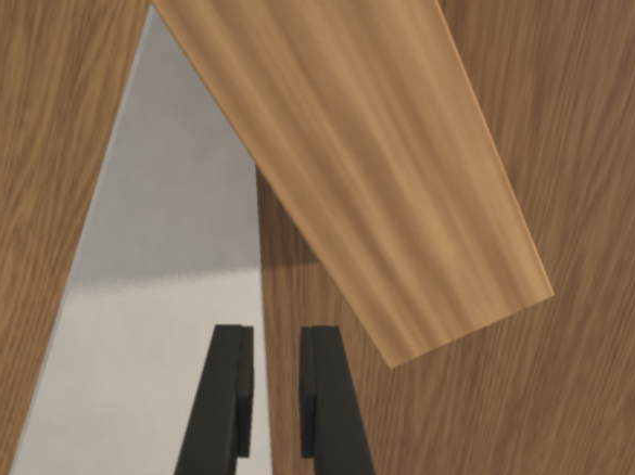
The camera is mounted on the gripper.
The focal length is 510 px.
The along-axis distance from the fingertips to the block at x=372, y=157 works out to 0.016 m.
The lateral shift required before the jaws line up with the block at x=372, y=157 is 0.021 m right.
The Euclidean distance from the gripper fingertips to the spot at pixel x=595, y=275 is 0.155 m.
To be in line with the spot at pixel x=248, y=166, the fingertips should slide 0.011 m left.
